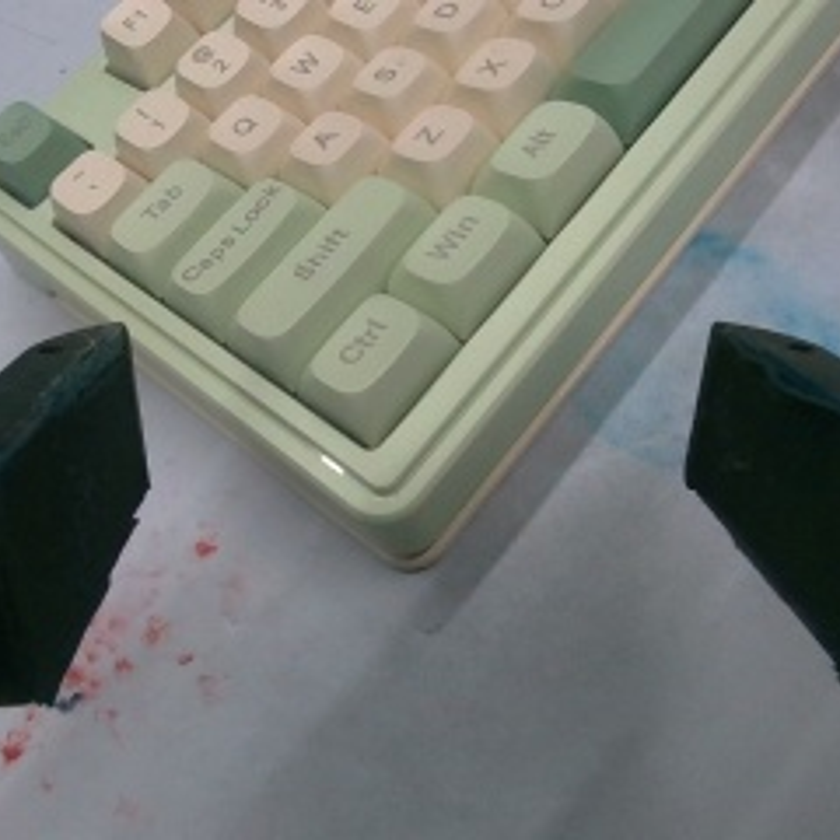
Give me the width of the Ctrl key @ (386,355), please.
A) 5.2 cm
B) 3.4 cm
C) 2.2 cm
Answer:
C
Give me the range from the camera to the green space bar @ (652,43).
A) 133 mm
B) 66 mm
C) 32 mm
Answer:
A
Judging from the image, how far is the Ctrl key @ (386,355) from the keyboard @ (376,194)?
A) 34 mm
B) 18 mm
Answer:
A
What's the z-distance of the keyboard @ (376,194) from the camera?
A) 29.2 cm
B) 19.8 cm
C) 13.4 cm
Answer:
C
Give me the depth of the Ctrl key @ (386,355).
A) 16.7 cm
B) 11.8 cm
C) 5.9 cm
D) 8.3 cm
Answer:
B
